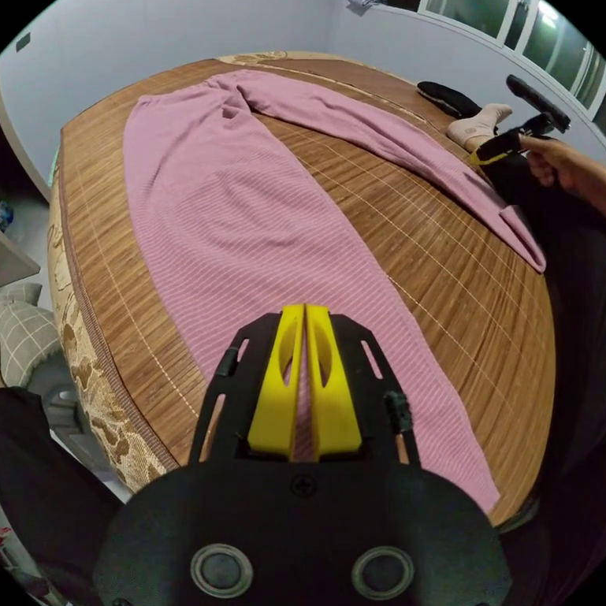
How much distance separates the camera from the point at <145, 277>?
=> It's roughly 18.5 cm from the lens.
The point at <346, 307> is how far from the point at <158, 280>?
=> Close to 17.8 cm.
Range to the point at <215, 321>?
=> Maybe 17.8 cm.
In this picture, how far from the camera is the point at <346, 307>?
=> Roughly 19.7 cm.
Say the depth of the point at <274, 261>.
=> That's 20.8 cm.
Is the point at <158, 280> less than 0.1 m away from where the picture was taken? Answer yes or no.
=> No.
